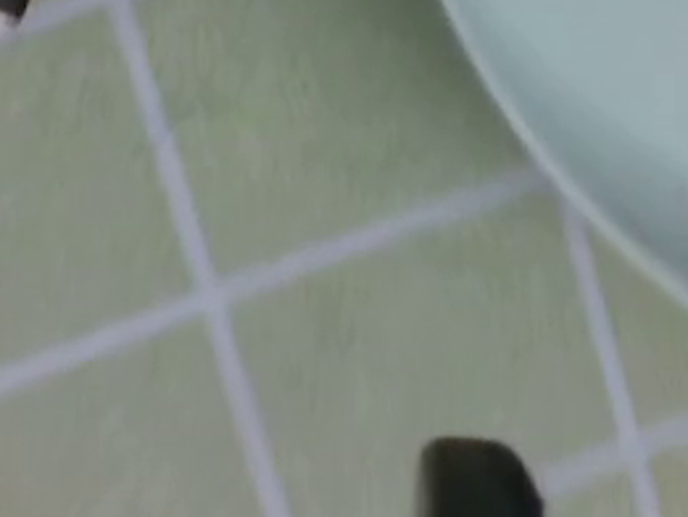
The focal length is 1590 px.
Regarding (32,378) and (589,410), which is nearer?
(32,378)

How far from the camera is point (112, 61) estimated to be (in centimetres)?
19.3

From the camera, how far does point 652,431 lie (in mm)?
223

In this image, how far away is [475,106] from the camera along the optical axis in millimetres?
208

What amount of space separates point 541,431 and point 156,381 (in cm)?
5.3

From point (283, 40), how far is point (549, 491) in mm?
72

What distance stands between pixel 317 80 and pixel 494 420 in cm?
5.2

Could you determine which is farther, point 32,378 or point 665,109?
point 665,109

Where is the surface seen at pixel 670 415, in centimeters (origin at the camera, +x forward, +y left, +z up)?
(22.4, -4.4, -2.1)

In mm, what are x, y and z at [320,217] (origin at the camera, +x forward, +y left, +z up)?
(204, 3, 5)

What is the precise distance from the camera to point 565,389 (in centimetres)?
21.8

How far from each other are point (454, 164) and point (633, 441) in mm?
47

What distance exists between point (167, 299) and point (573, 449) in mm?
60

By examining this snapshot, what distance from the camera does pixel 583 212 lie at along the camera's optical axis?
8.36 inches

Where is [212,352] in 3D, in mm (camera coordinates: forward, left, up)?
(202, 17, -12)

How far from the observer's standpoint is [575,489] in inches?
8.70

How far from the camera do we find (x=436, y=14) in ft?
0.67

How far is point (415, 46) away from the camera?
204mm

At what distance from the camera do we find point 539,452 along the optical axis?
0.22 m

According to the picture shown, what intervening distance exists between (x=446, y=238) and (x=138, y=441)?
4.8 cm
